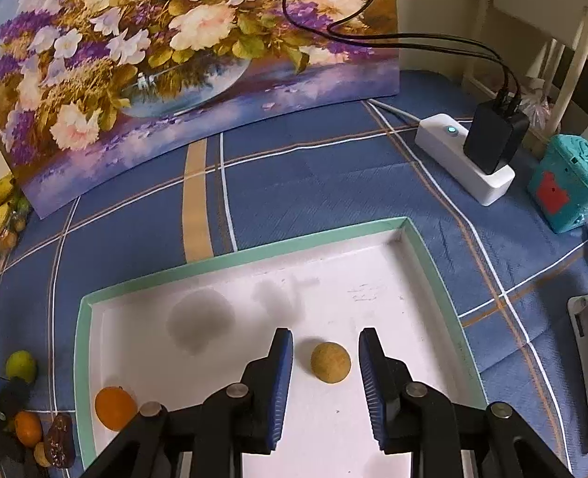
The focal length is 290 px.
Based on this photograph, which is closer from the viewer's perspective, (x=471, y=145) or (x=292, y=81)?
(x=471, y=145)

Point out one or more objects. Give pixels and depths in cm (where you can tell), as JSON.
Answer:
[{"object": "cloth", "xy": [325, 185], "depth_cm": 26.6}, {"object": "tray", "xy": [250, 255], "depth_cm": 20.9}, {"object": "dull yellow-brown fruit", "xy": [330, 361], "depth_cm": 16.0}, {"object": "painting", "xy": [175, 35]}]

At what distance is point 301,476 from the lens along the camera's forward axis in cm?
13.7

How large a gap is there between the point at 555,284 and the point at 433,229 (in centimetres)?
13.5

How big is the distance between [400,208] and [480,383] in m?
0.162

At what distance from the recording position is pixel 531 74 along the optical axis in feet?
1.334

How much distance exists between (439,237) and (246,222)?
0.166m

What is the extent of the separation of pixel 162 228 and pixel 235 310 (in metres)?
0.118

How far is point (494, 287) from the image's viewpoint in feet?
0.620

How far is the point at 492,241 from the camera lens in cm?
20.9

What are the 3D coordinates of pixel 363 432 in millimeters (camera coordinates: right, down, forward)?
(42, 124, 149)

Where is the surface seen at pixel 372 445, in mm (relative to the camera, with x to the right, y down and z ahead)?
(47, 131, 143)

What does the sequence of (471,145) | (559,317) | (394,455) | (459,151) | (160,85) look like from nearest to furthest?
(394,455) < (559,317) < (471,145) < (459,151) < (160,85)

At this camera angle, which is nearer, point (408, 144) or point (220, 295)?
point (220, 295)

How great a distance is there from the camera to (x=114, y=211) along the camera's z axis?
0.966 feet

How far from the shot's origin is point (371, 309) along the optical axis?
196mm

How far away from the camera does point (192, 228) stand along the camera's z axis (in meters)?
0.253

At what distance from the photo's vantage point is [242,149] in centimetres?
31.4
